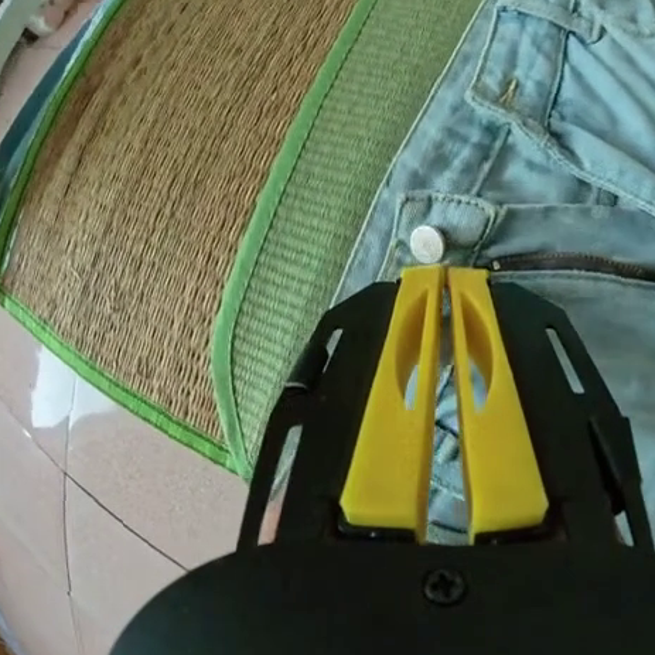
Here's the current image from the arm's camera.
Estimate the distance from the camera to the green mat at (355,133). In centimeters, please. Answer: 26.2 centimetres
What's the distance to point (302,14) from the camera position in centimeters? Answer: 28.0 centimetres
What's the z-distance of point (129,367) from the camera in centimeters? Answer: 31.7 centimetres
